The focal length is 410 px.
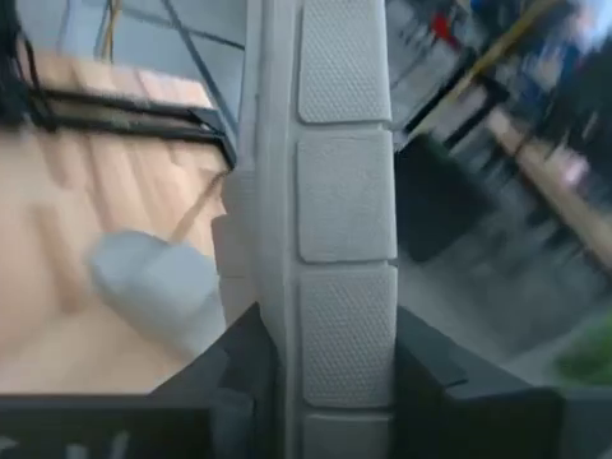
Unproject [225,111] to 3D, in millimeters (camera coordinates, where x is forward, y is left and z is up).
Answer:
(2508, 498, 720)

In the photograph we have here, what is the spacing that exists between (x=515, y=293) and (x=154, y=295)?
11.604ft

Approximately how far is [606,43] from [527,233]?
139.2 centimetres

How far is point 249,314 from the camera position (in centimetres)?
8.6

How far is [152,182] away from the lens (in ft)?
1.982

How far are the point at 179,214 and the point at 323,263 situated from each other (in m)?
0.555

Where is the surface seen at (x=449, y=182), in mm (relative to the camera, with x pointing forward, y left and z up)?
(2543, -859, 280)

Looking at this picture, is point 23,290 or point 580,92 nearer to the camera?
point 23,290

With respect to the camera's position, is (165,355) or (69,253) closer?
(165,355)

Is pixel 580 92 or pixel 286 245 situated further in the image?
pixel 580 92

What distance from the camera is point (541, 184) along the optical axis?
10.591 ft

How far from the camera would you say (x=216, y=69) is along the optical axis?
2777 millimetres

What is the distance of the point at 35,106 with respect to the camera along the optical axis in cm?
53.0

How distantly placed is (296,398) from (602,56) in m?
3.629

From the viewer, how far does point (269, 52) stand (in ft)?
0.271

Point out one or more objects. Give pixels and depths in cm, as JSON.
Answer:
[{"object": "grey slide", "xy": [156, 286], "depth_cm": 38.6}]

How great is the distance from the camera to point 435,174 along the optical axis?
8.325ft

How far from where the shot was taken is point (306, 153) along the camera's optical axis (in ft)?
0.262
